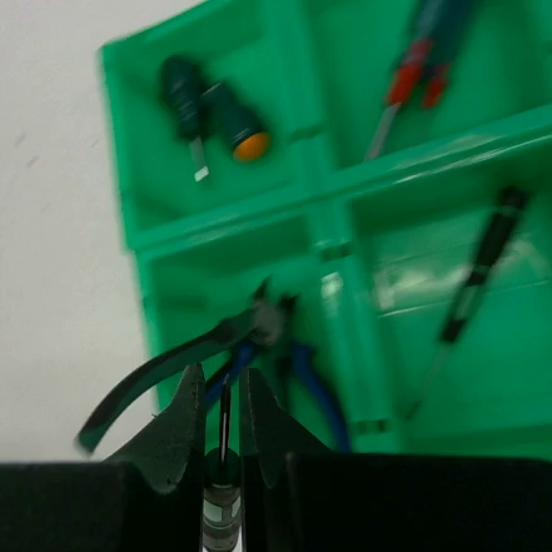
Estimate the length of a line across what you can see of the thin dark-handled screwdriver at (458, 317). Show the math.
Real span ≈ 14.6 cm
Opposite edges: (411, 419), (518, 190)
Span in the image = sqrt((518 - 411)^2 + (419 - 190)^2) = 253 px
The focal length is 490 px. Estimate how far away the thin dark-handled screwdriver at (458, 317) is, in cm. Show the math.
Distance from the camera = focal length * real span / span in the image = 490 * 14.6 / 253 = 28.3 cm
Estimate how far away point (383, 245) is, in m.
0.312
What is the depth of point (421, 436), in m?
0.299
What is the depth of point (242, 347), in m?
0.296
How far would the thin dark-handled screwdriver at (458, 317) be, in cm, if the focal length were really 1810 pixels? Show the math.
Distance from the camera = focal length * real span / span in the image = 1810 * 14.6 / 253 = 104.5 cm
